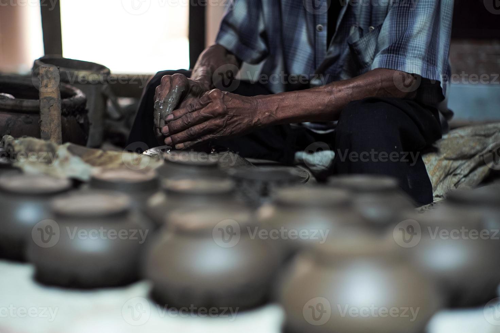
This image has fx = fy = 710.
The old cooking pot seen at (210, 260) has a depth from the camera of 3 feet.
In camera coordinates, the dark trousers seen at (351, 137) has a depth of 5 feet.
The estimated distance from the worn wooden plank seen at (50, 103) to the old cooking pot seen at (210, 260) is 2 feet.
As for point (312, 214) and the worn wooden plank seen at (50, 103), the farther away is the worn wooden plank seen at (50, 103).
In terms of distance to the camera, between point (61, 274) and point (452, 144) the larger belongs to point (452, 144).
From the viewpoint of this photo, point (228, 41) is 6 feet away.
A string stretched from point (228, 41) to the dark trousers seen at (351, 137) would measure 2 feet.
